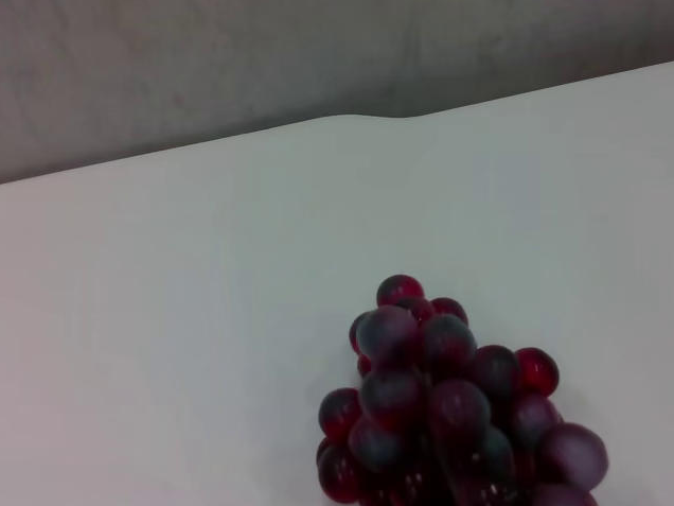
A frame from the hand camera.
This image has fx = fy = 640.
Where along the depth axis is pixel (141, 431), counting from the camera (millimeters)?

276 mm

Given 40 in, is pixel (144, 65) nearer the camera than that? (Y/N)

Y

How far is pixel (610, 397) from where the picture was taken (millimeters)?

264 mm

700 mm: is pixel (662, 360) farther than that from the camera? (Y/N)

N

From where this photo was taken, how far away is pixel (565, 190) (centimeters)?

36.4 cm

